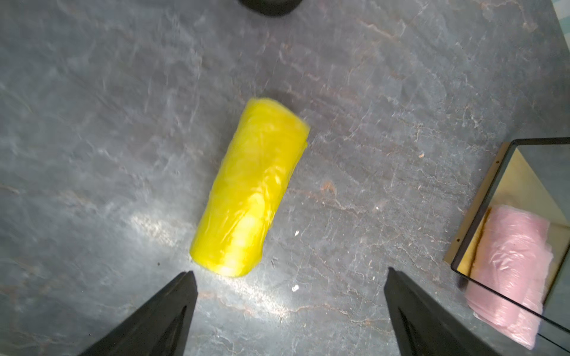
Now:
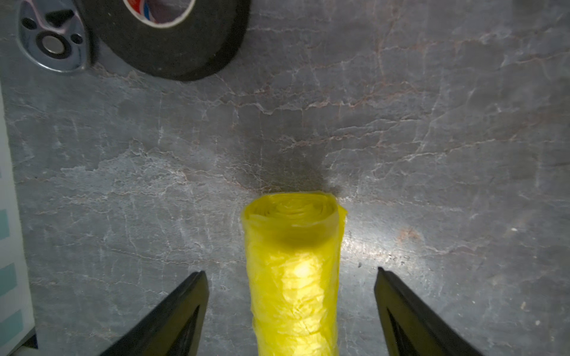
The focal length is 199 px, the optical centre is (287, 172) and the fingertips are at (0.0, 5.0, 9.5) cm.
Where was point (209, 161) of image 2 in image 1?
[227, 63]
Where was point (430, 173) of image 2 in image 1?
[351, 153]
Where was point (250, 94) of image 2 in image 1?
[278, 43]
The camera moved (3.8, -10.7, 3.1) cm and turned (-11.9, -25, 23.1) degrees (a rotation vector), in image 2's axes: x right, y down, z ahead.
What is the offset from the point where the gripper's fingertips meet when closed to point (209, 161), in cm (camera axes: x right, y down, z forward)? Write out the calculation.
In image 1: (227, 63)
Lens distortion: small
Corrected for the turn = (227, 63) rotated by (11.9, 25, -23.1) degrees = (264, 33)
Shift in y = 33 − 161 = -128 px
Pixels from centre = 33 − 172 = -139 px
Depth = (focal length × move down − pixels from centre × move ahead) / shift = (199 × (-10.7) − (-139) × 3.1) / (-128) = (-2129.3 − (-430.9)) / (-128) = -1698.4 / (-128) = 13.3 cm
Right of the camera = (x − centre x) × depth / focal length = (209 − 287) × 13.3 / 199 = -5.2 cm
Down from the camera = (y − centre y) × depth / focal length = (161 − 172) × 13.3 / 199 = -0.7 cm
Offset = (right, down, depth) − fingertips = (-5.2, -0.7, 13.3) − (0.0, 5.0, 9.5) = (-5.2, -5.7, 3.8) cm
If I closed now, would that point be between the fingertips? no
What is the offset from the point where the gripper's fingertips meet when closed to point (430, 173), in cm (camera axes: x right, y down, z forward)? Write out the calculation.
In image 1: (351, 153)
Lens distortion: small
Corrected for the turn = (351, 153) rotated by (11.9, 25, -23.1) degrees = (448, 44)
Shift in y = 44 − 173 = -129 px
Pixels from centre = 44 − 172 = -128 px
Depth = (focal length × move down − pixels from centre × move ahead) / shift = (199 × (-10.7) − (-128) × 3.1) / (-129) = (-2129.3 − (-396.8)) / (-129) = -1732.5 / (-129) = 13.4 cm
Right of the camera = (x − centre x) × depth / focal length = (430 − 287) × 13.4 / 199 = 9.6 cm
Down from the camera = (y − centre y) × depth / focal length = (173 − 172) × 13.4 / 199 = 0.1 cm
Offset = (right, down, depth) − fingertips = (9.6, 0.1, 13.4) − (0.0, 5.0, 9.5) = (9.6, -4.9, 3.9) cm
If I closed now, would that point be between the fingertips? no
